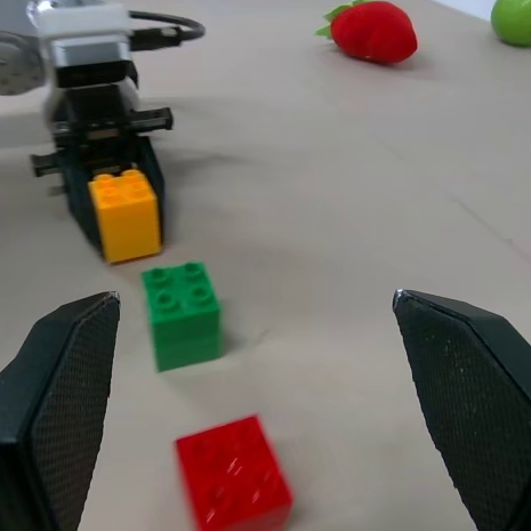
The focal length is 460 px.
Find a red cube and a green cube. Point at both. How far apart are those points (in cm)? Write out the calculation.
Red cube: at (236, 488), depth ≈ 13.8 cm
Green cube: at (183, 305), depth ≈ 19.3 cm
Gap across the image ≈ 5.4 cm
Depth gap = 19.3 - 13.8 = 5.5 cm
Total distance = √(gap across the image² + depth gap²) = √(5.4² + 5.5²) = 7.7 cm
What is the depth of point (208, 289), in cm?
19.5
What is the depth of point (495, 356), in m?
0.07
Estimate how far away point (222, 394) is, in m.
0.20
